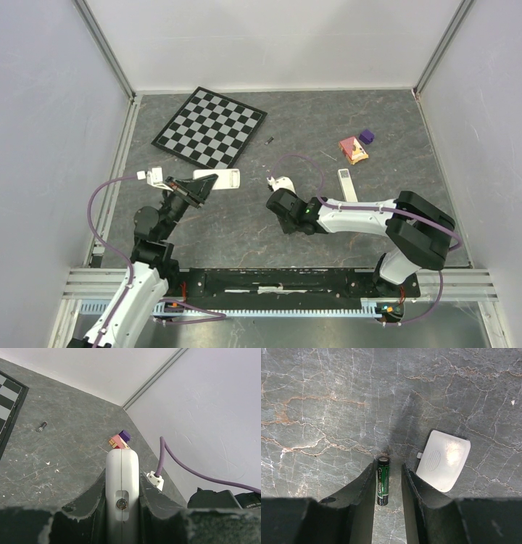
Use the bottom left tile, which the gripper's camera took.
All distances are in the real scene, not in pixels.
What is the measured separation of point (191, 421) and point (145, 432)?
240 mm

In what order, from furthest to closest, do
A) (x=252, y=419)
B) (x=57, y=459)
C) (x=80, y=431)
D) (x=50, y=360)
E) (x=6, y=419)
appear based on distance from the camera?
(x=252, y=419) → (x=50, y=360) → (x=80, y=431) → (x=57, y=459) → (x=6, y=419)

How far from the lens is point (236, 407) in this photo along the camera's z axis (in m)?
0.787

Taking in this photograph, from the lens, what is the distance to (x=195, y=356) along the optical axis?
0.885 meters

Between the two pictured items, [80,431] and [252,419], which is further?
[252,419]

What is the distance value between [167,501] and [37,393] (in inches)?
21.65

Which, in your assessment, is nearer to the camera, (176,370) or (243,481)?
(243,481)

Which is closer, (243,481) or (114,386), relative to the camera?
(243,481)

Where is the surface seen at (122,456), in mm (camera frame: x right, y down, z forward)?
(-4, 5, 93)

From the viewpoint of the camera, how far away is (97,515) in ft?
0.249

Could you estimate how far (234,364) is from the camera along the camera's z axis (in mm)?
798

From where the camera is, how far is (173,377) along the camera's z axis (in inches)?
36.80

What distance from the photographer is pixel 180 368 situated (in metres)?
0.920

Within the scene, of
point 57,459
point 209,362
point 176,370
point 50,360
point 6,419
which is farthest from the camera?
point 176,370

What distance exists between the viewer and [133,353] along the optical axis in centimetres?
79.3

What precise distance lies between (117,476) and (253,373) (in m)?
0.889

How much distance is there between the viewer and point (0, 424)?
342mm

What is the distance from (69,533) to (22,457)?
36.8 centimetres

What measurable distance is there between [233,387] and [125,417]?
1.608ft

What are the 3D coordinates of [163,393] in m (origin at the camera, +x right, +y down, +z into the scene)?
(0.167, -0.264, 0.955)

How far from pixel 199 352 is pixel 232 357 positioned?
0.145m

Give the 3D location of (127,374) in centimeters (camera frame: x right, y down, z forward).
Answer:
(-1.6, -33.0, 87.5)

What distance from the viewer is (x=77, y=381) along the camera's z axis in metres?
0.750
